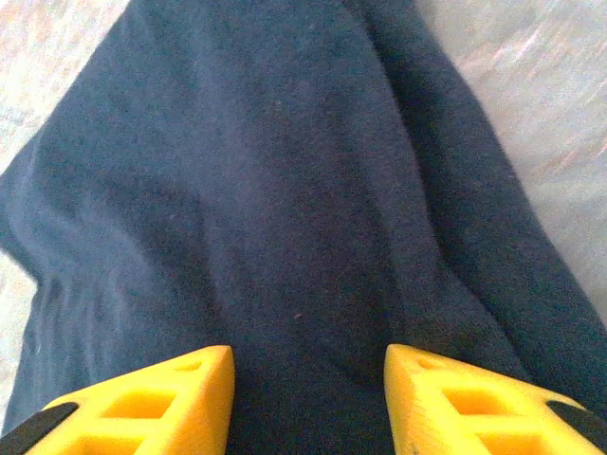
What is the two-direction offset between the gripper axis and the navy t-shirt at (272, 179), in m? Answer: left by 0.010 meters; up by 0.038 meters
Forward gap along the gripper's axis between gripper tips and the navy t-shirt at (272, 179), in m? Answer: 0.032 meters
